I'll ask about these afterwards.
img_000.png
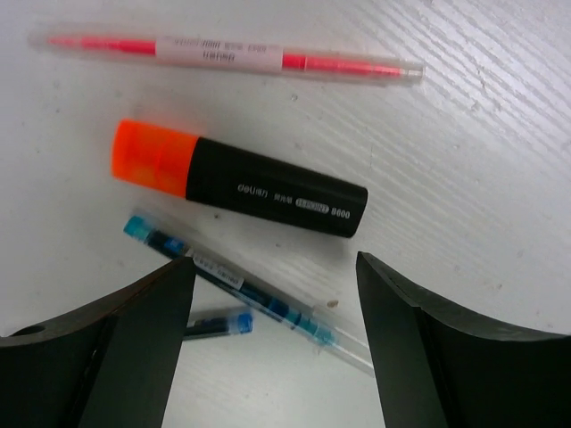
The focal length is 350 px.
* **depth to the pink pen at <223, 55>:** 14 centimeters.
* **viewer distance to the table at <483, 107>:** 14 centimeters.
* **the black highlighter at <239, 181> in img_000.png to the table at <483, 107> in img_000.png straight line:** 10 centimeters.
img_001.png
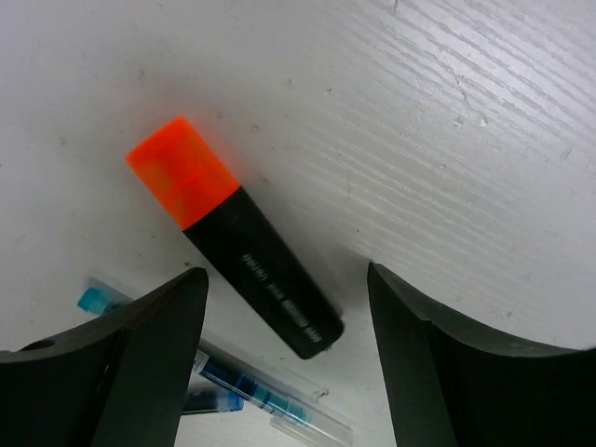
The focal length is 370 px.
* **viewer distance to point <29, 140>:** 14 centimeters.
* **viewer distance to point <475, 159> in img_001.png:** 13 centimeters.
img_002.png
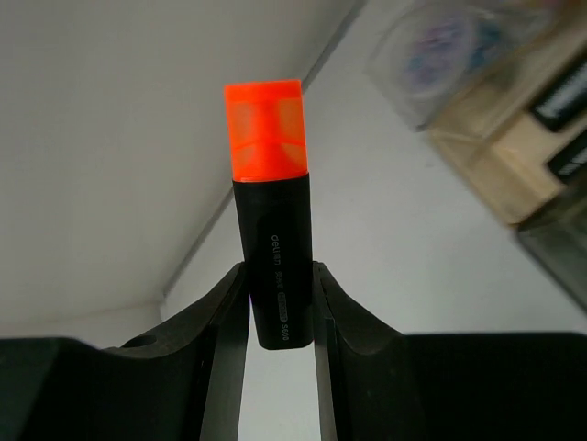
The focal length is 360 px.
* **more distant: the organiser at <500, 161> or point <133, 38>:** Point <133, 38>.
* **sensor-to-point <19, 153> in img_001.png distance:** 14 centimeters.
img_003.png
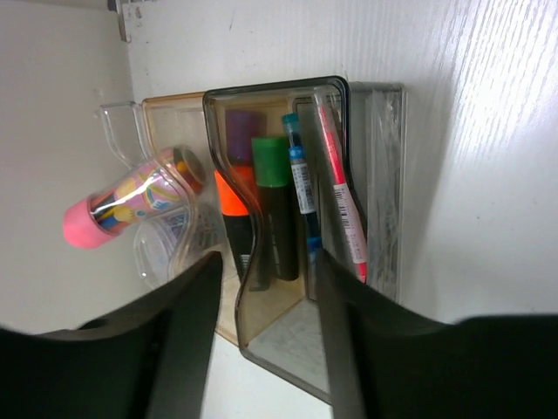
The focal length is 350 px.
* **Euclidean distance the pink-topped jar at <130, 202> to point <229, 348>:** 21 centimeters.
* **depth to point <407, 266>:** 20 centimeters.
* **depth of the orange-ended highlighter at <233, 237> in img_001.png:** 13 centimeters.
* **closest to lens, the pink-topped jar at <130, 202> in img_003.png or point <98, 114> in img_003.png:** The pink-topped jar at <130, 202> in img_003.png.
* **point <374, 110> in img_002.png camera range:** 34 centimeters.
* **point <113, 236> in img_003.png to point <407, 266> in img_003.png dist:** 23 centimeters.
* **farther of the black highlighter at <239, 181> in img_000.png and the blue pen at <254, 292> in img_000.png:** The blue pen.
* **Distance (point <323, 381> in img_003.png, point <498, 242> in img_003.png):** 11 centimeters.
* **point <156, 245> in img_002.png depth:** 70 centimeters.
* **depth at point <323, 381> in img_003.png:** 18 centimeters.
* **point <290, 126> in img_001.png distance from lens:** 13 centimeters.
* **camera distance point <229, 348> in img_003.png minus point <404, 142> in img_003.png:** 21 centimeters.
